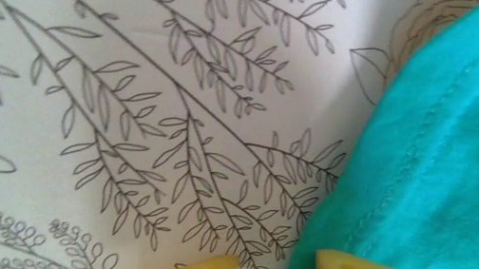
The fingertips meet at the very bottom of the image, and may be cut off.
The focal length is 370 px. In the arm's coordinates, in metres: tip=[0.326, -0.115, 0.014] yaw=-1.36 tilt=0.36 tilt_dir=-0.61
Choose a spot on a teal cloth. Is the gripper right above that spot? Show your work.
Teal cloth: at (451, 196)
Where the gripper would land: (277, 263)
Gap right in the image ≈ 0.050 m
Gap up in the image ≈ 0.013 m
Image right, in the arm's axes = (cos(yaw), sin(yaw)) = (cos(-1.36), sin(-1.36)) = (0.209, -0.978)
Image up, in the arm's axes = (-sin(yaw), cos(yaw)) = (0.978, 0.209)
Move = gap right × image right + gap up × image up = 0.050 × (0.209, -0.978) + 0.013 × (0.978, 0.209) = (0.023, -0.046) m
Target = tip + move = (0.326, -0.115) + (0.023, -0.046) = (0.349, -0.161) m
Distance to move = √(0.023² + (-0.046)²) = 0.051 m
Lined up (within 0.02 m)? 0.051 ≥ 0.02, so no
